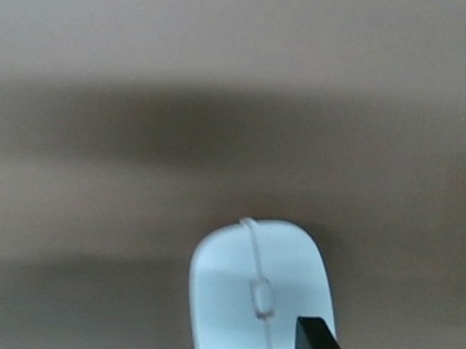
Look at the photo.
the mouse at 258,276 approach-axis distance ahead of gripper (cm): 6.1
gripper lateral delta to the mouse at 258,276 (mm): right 46
